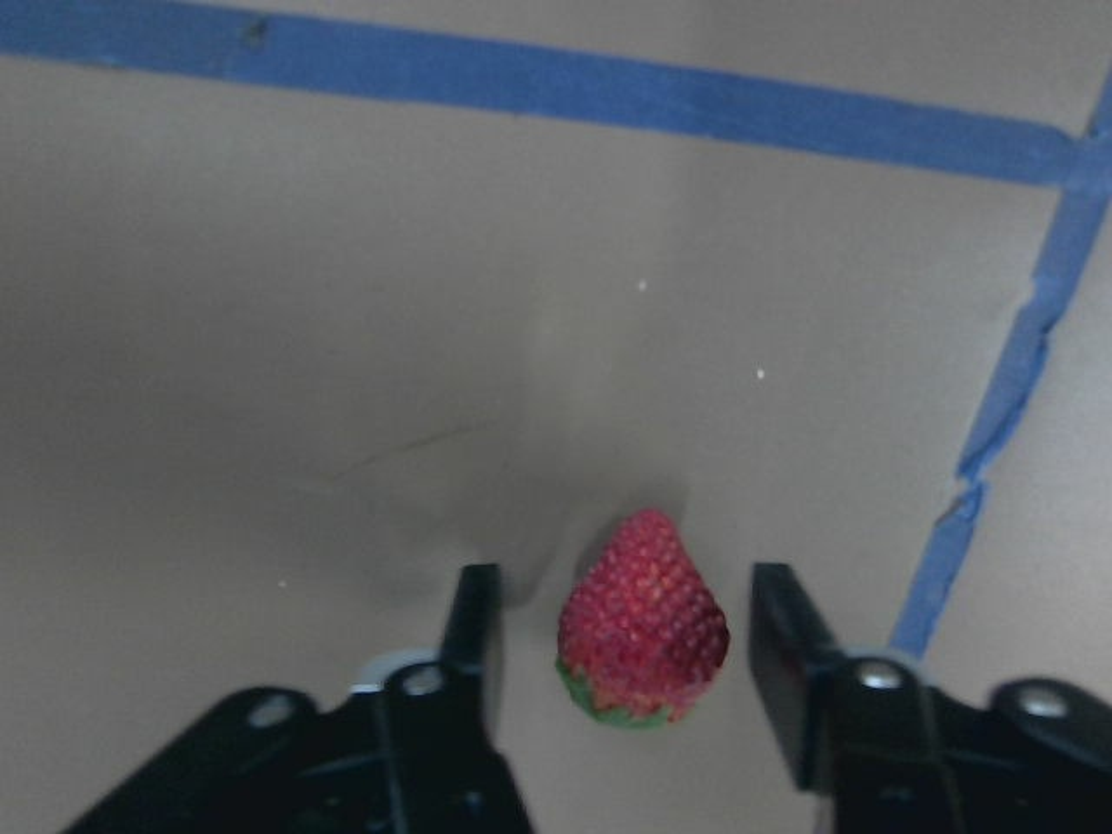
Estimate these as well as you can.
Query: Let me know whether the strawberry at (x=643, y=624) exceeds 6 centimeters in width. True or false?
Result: False.
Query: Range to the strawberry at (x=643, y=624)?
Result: 14.2 centimeters.
